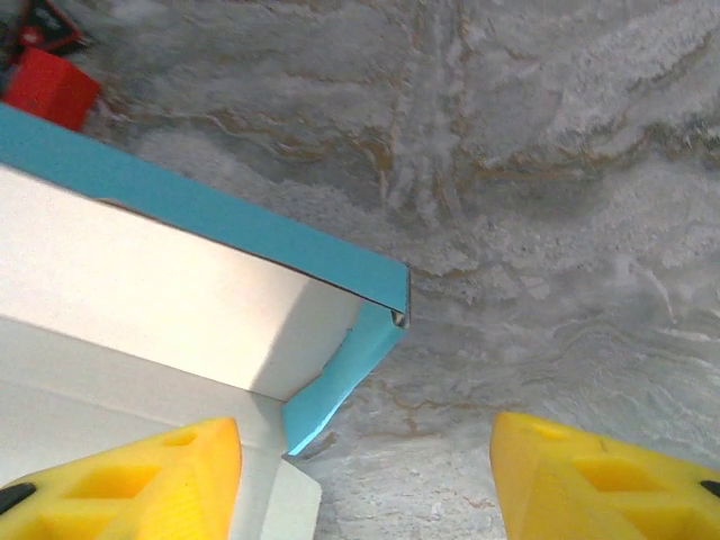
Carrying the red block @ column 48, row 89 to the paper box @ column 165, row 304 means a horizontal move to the right in the frame.
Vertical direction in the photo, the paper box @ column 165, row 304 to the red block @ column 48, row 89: up.
